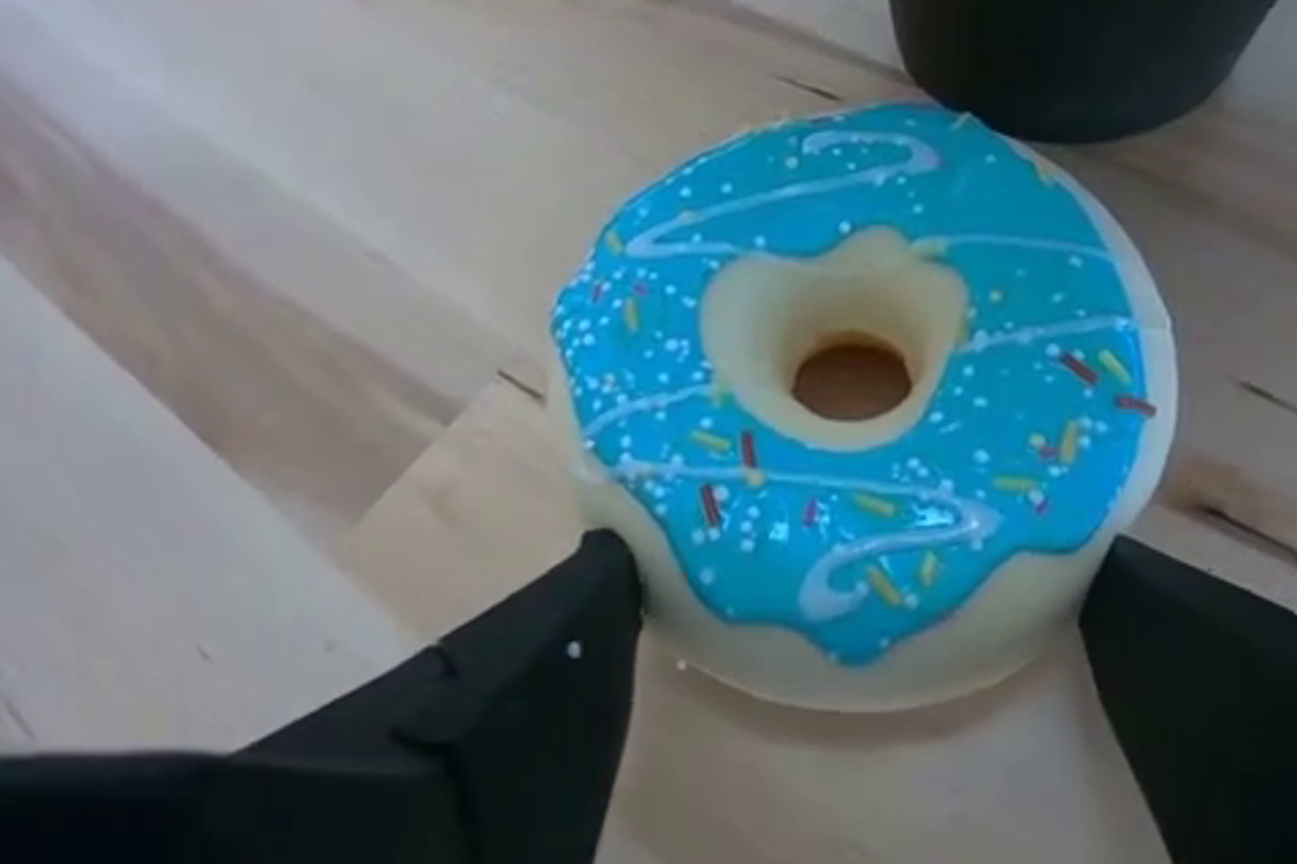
range to the blue donut located at (838, 543) (inches) = 4
